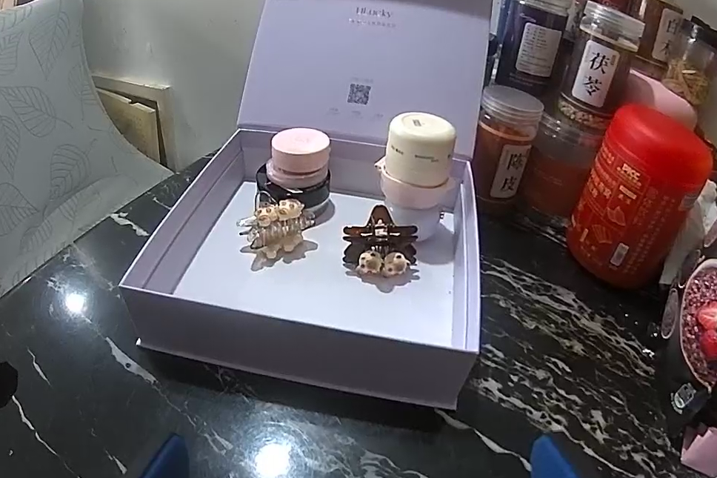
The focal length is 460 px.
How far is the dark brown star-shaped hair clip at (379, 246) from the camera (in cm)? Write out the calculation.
Actual span ≈ 5.4 cm
Endpoints: (379, 274), (381, 204)
Span in pixels = √((381 - 379)² + (274 - 204)²) = 70 px
Distance from the camera = focal length × actual span / span in pixels = 460 × 5.4 / 70 = 35.5 cm
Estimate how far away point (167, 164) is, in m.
0.991
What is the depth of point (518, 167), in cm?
39.7
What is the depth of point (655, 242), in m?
0.331
